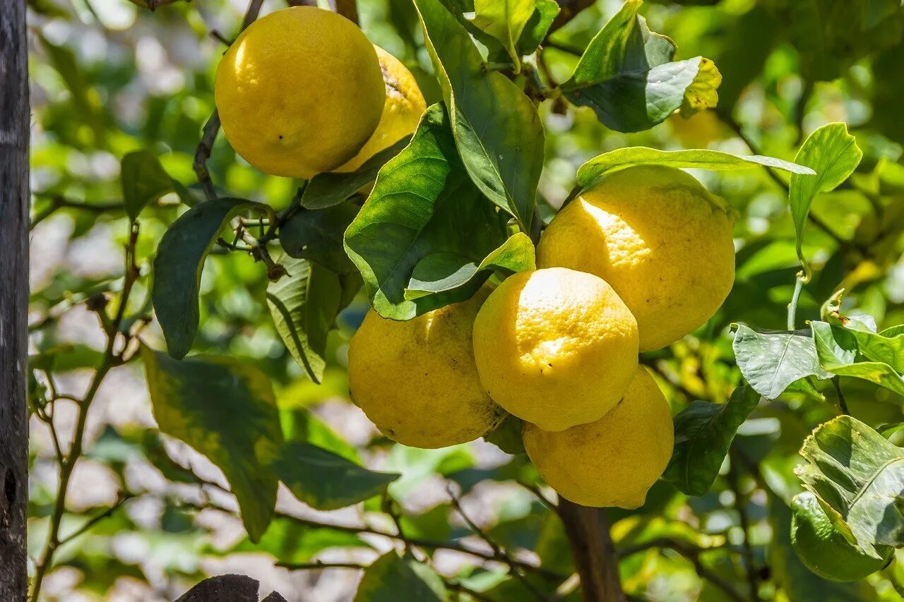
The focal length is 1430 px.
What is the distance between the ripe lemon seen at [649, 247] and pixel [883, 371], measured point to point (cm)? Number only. 9.9
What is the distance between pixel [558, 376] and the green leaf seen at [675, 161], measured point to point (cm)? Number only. 10.1
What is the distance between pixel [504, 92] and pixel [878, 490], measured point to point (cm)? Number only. 21.2
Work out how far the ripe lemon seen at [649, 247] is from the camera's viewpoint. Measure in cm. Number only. 55.3
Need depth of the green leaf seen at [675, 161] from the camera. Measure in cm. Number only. 55.0
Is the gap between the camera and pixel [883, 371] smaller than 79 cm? yes
